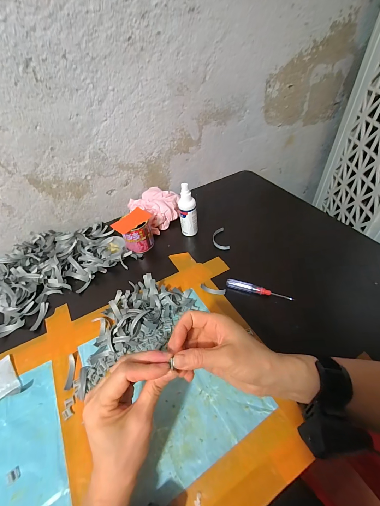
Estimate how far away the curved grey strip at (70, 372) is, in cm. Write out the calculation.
Edge pixels: (72, 354), (67, 390)
Real size across the line of sight: about 5.7 cm
Apparent size = sqrt((72 - 67)^2 + (390 - 354)^2) = 36 px
Focal length: about 230 px
Depth = focal length * real size / apparent size = 230 * 5.7 / 36 = 36.4 cm
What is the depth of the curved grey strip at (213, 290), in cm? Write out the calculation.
Edge pixels: (200, 287), (225, 293)
Real size across the line of sight: about 4.9 cm
Apparent size = sqrt((225 - 200)^2 + (293 - 287)^2) = 26 px
Depth = focal length * real size / apparent size = 230 * 4.9 / 26 = 43.3 cm
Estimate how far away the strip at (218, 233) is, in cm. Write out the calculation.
Edge pixels: (218, 228), (226, 250)
Real size across the line of sight: about 5.5 cm
Apparent size = sqrt((226 - 218)^2 + (250 - 228)^2) = 23 px
Depth = focal length * real size / apparent size = 230 * 5.5 / 23 = 55.0 cm
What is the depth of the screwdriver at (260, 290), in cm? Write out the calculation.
Edge pixels: (226, 282), (294, 300)
Real size across the line of sight: about 13.1 cm
Apparent size = sqrt((294 - 226)^2 + (300 - 282)^2) = 70 px
Depth = focal length * real size / apparent size = 230 * 13.1 / 70 = 43.0 cm
